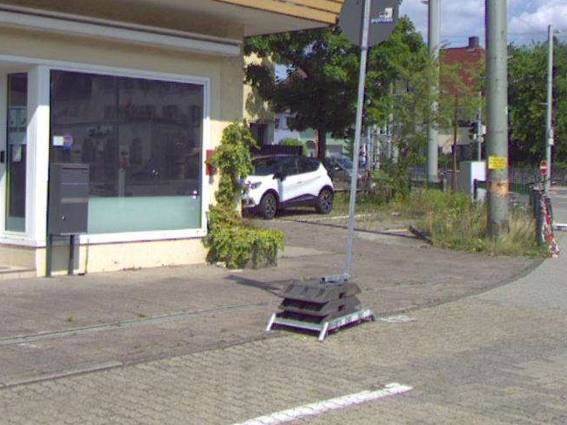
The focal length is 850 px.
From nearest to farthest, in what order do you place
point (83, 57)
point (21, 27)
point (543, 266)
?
point (21, 27)
point (83, 57)
point (543, 266)

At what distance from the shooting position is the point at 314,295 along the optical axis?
760cm

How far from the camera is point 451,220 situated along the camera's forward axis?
17936 millimetres

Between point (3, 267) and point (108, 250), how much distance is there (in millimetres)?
1539

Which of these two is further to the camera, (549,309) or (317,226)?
(317,226)

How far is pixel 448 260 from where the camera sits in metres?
14.0

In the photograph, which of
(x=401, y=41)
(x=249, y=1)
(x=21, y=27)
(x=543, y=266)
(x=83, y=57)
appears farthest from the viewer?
(x=401, y=41)

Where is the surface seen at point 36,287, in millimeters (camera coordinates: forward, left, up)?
(9180, 2719, -817)

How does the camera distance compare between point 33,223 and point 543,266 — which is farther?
point 543,266

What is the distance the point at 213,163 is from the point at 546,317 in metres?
5.12

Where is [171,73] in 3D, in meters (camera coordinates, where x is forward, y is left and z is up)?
(11.68, 1.54, 1.85)

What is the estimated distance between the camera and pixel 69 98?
33.9 feet

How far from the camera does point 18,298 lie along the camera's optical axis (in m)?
8.42

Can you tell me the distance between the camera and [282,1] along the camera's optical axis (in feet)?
38.9

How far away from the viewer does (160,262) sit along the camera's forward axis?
11.7m

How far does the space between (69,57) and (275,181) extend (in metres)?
11.9

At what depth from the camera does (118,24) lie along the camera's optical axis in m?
10.6

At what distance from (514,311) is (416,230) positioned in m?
9.11

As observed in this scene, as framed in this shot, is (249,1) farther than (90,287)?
Yes

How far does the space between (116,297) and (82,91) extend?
3.06 metres

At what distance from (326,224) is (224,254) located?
319 inches

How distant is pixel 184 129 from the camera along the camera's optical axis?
1206cm

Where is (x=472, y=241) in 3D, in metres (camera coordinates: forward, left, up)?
(15.61, -3.16, -0.46)
